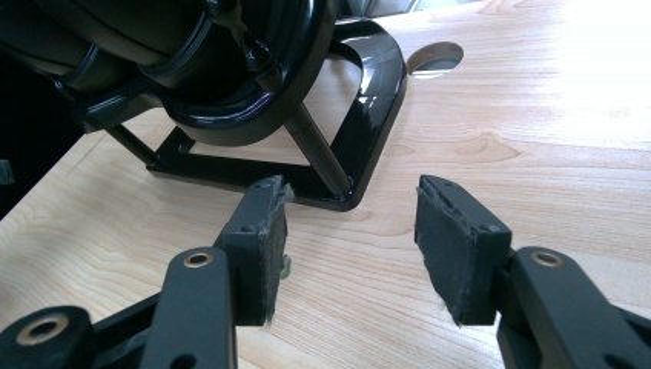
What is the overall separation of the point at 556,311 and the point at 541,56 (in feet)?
0.852

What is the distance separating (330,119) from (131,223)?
23.1 centimetres

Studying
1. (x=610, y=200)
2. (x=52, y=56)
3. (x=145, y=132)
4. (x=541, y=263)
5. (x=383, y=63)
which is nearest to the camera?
(x=541, y=263)

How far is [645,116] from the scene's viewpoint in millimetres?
191

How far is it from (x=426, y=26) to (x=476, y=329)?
11.23 inches

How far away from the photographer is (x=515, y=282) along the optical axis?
6.7cm

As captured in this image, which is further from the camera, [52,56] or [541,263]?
[52,56]

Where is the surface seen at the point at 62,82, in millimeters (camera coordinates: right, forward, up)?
(-200, 253, 78)

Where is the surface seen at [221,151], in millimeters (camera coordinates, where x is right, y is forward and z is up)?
(-108, 351, 34)

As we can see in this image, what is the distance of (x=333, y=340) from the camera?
18.8 cm

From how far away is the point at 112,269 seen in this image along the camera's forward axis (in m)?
0.310

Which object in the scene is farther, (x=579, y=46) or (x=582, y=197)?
(x=579, y=46)

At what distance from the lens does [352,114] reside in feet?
0.915

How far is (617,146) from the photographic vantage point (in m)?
0.187

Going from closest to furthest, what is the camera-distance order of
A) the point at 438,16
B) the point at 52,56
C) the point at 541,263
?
the point at 541,263 < the point at 52,56 < the point at 438,16

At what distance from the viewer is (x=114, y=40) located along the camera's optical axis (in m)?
0.152

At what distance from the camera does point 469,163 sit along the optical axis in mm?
220

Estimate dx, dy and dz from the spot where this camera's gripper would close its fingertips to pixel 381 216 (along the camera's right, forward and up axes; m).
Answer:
(0.029, 0.111, -0.015)

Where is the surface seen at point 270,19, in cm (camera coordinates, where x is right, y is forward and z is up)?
(-3.0, 18.8, 9.3)

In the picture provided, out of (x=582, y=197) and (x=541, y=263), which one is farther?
(x=582, y=197)

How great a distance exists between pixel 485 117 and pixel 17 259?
526 mm

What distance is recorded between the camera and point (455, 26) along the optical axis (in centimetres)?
31.3

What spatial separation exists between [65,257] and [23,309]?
0.185ft

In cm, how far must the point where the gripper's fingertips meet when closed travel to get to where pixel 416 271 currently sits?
10.1

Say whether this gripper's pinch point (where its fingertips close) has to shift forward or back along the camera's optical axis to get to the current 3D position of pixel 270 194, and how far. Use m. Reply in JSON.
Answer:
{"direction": "back", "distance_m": 0.021}

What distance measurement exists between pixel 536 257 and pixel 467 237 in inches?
0.53

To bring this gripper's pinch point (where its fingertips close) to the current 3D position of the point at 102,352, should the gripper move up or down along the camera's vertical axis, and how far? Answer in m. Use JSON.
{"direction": "down", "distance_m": 0.024}
